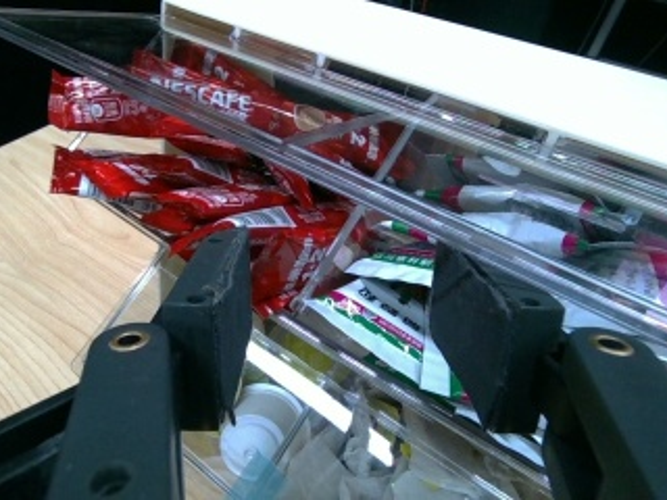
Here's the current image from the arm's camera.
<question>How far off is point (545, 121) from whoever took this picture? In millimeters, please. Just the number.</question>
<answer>145</answer>
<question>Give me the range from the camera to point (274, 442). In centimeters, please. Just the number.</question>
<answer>23.6</answer>
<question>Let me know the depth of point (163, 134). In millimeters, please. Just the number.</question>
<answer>179</answer>
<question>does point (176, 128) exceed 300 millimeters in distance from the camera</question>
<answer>no</answer>
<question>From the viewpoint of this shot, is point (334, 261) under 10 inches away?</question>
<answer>yes</answer>
